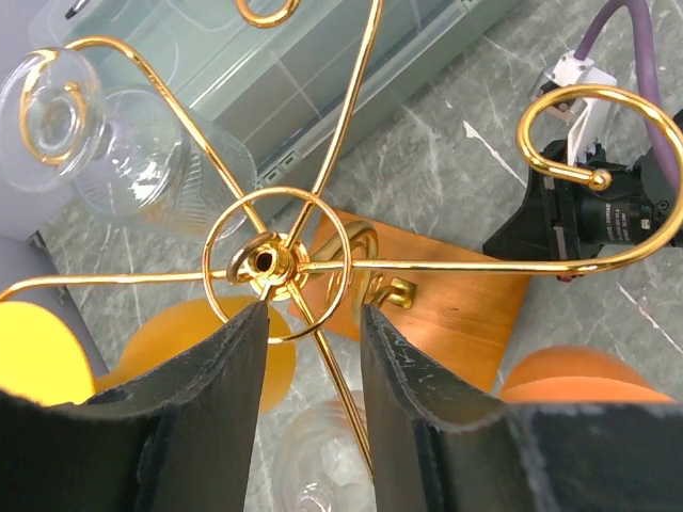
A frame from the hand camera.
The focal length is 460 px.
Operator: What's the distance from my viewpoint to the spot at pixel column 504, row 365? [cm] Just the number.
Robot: 43.3
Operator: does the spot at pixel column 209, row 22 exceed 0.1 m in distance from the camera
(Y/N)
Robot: Y.
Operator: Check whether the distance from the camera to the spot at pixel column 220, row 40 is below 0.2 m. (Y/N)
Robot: N.
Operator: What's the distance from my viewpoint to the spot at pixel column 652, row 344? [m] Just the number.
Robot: 0.404
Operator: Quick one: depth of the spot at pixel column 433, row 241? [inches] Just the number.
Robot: 17.9
